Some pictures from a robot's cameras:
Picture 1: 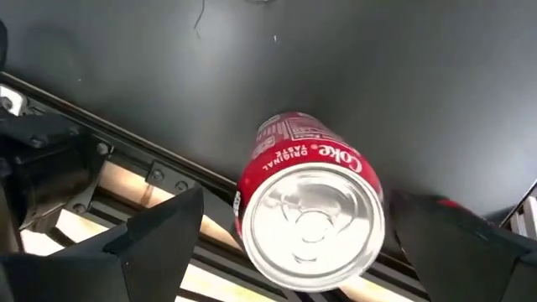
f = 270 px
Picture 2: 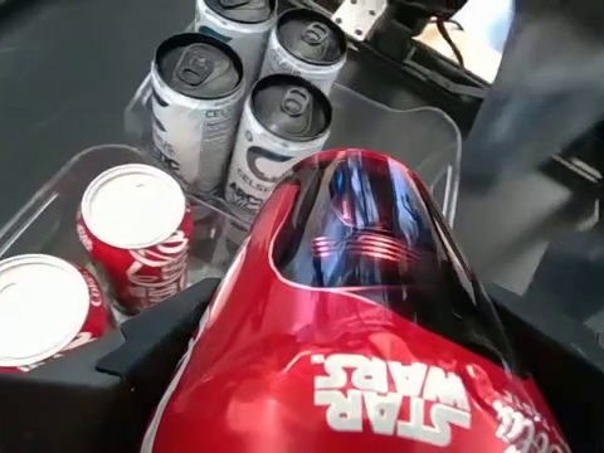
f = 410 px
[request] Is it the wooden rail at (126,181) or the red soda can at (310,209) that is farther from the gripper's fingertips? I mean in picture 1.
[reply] wooden rail
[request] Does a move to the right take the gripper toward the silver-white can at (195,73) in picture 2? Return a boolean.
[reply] False
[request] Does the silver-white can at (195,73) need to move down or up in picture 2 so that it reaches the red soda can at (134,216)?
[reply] down
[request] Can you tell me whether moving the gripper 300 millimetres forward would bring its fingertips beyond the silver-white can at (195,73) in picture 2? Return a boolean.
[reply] True
